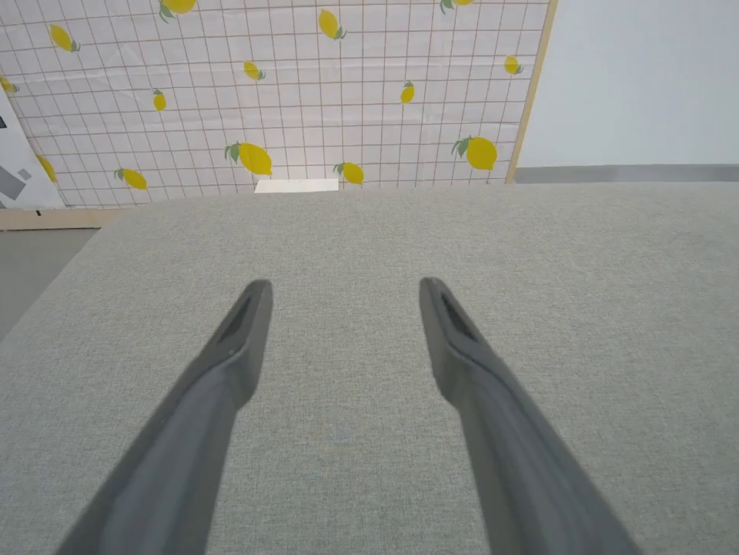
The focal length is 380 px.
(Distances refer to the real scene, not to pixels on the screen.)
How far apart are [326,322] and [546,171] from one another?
117.9 centimetres

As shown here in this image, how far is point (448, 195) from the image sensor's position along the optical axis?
0.49 metres

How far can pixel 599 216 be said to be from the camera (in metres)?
0.45

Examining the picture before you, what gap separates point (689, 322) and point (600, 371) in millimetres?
105

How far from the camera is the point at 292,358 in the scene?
280 mm

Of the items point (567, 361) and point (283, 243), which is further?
point (283, 243)

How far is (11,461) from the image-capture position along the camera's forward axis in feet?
0.72

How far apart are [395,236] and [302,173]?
659 millimetres

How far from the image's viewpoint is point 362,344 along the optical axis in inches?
11.45

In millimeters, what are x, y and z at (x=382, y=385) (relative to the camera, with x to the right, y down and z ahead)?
(9, 75, 267)

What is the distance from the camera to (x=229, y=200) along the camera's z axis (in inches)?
18.97

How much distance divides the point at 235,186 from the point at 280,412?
86.5cm

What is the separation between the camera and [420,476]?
0.748 ft

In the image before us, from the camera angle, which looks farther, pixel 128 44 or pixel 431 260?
pixel 128 44

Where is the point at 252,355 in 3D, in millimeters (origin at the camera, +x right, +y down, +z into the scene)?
(-26, 17, 82)

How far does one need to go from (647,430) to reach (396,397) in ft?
0.52

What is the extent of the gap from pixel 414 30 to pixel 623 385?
80.2cm

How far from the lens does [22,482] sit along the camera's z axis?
0.21 metres

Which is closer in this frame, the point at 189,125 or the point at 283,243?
the point at 283,243

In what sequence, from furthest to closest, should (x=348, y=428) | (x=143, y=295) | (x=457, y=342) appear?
(x=143, y=295)
(x=348, y=428)
(x=457, y=342)

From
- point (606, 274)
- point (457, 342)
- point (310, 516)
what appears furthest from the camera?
point (606, 274)

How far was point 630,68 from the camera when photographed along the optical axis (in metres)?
1.07

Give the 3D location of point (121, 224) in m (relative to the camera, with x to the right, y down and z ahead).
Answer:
(-0.316, -0.067, 0.443)
